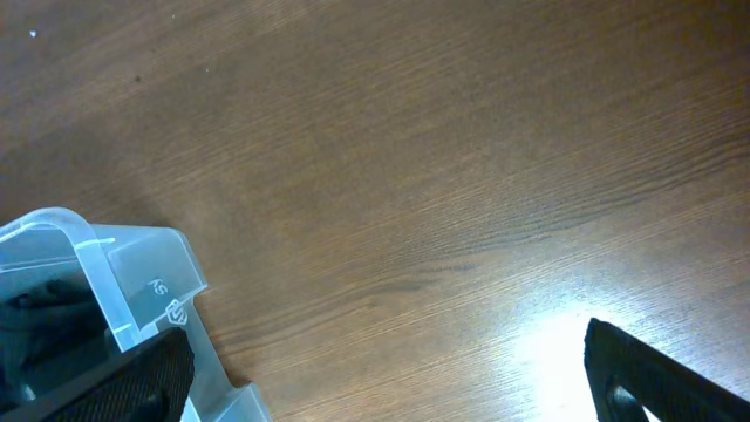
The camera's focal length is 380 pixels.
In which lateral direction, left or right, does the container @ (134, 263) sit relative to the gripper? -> left
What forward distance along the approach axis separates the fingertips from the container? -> 0.157 meters
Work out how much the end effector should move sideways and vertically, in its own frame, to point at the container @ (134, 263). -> 0.171 meters to the left, 0.076 meters down
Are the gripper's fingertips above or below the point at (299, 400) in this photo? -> above
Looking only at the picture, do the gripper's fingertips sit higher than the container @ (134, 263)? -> no
